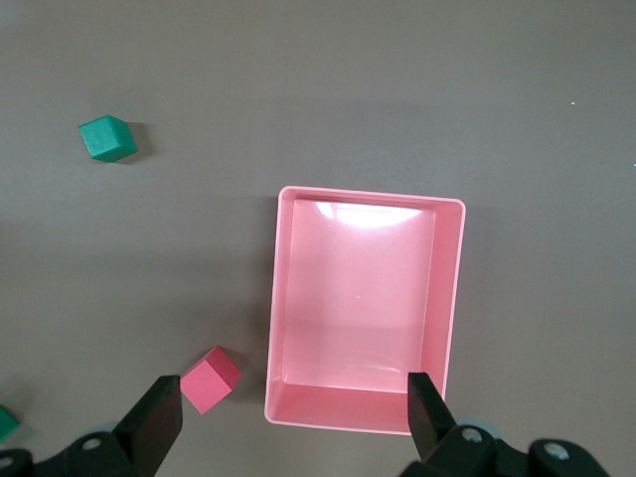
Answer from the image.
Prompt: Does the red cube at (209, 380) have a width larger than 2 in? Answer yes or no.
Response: yes

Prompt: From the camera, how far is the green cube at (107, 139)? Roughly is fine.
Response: 21 in

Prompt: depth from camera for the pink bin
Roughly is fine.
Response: 20 in

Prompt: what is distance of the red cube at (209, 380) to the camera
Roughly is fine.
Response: 22 in

